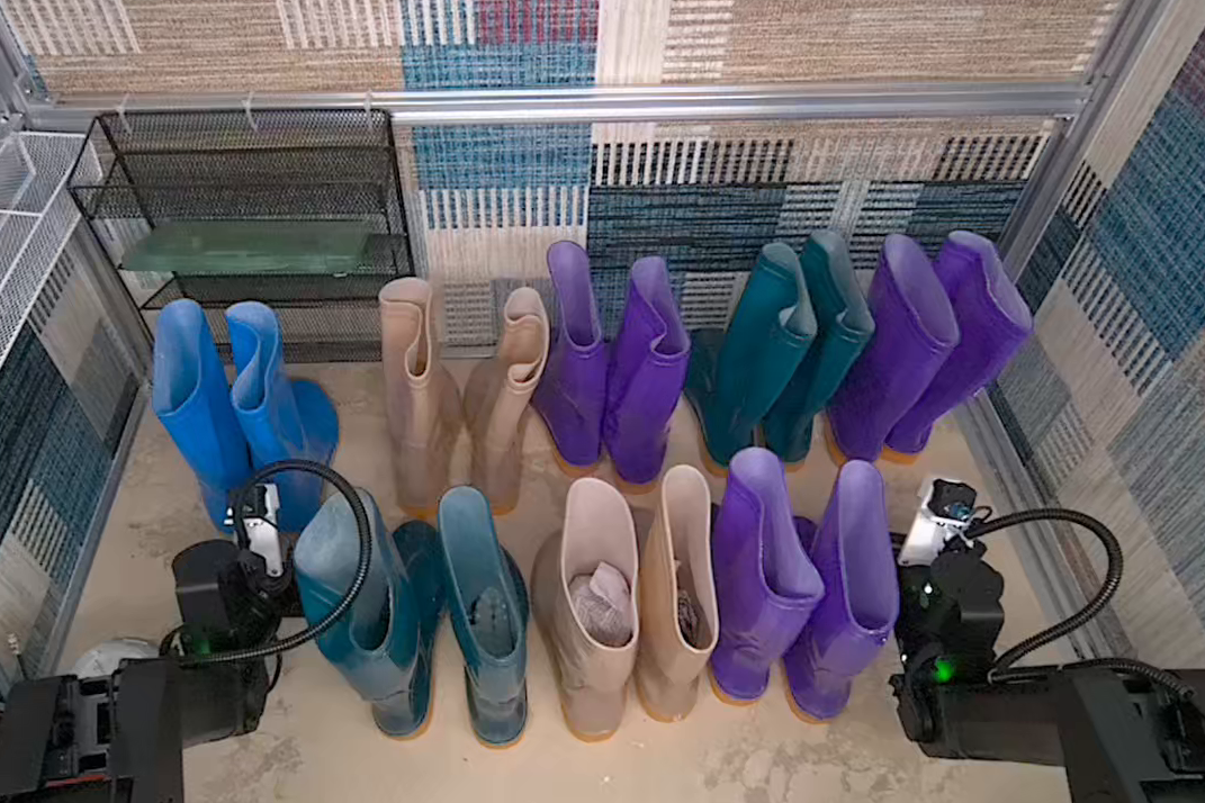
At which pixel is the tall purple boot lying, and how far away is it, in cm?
(991, 316), 89.9 cm
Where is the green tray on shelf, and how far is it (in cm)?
(176, 246), 99.7 cm
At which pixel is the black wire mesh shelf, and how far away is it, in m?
(304, 215), 1.096 m
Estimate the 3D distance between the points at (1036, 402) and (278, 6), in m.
1.036
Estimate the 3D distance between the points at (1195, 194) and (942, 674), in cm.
54.3
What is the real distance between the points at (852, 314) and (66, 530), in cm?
95.6
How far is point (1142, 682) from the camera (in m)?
0.526
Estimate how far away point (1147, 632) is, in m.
0.927
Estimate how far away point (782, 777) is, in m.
0.854
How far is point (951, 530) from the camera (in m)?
0.783
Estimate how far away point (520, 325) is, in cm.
90.6
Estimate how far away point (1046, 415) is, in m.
1.095
